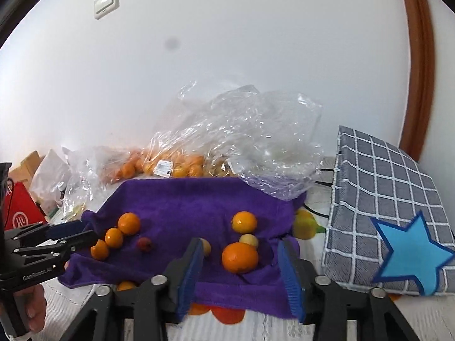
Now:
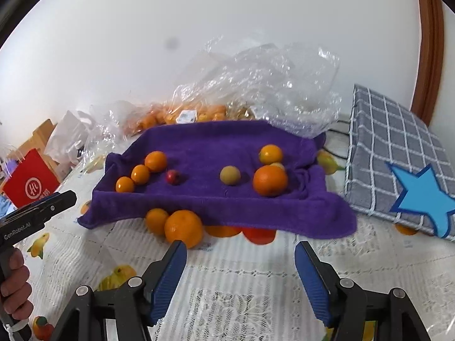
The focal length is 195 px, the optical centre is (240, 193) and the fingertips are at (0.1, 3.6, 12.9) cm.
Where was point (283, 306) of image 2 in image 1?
out of view
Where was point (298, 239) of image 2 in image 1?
[268, 319]
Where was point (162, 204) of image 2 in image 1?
[133, 277]
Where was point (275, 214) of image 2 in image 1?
[243, 299]
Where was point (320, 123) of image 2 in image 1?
[299, 181]
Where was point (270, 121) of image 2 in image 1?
[245, 179]
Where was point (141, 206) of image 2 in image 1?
[114, 277]
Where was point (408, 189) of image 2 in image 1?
[393, 249]
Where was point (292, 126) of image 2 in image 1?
[269, 185]
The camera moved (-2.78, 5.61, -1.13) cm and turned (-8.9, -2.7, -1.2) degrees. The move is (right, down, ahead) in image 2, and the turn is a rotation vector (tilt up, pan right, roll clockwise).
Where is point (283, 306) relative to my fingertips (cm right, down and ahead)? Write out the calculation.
Same point in image 1: out of view, so can't triangulate
Estimated depth ≈ 15.3 cm
Right of the camera ≈ 3.9 cm
Down from the camera ≈ 10.2 cm
From the fingertips = (right, down, depth) − fingertips = (3.9, 10.2, 15.3) − (0.1, 3.6, 12.9) = (3.8, 6.6, 2.4) cm
Between the fingers? no
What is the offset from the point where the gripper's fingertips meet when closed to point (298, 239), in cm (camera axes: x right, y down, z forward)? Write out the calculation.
Same point in image 1: (268, 319)
Lens distortion: too large to triangulate
Estimated depth ≈ 20.3 cm
Right of the camera ≈ 6.3 cm
Down from the camera ≈ 5.0 cm
From the fingertips = (right, down, depth) − fingertips = (6.3, 5.0, 20.3) − (0.1, 3.6, 12.9) = (6.2, 1.4, 7.4) cm
Between the fingers? no
